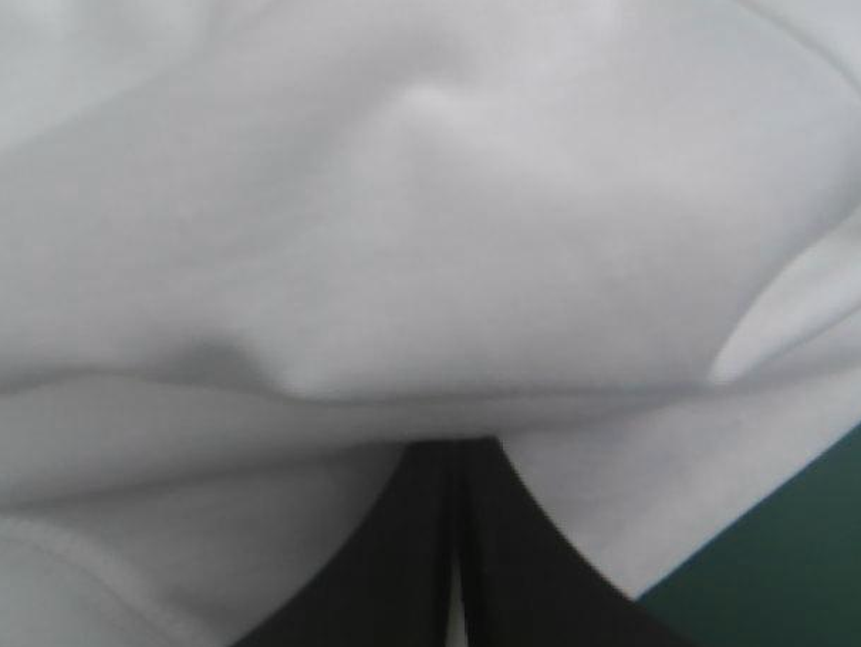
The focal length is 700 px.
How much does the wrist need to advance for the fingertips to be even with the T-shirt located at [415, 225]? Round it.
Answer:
It's 0.01 metres.
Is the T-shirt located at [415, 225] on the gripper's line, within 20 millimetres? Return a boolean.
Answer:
false
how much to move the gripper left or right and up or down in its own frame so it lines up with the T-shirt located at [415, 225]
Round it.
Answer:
It's 0.01 metres left and 0.04 metres up in the gripper's frame.
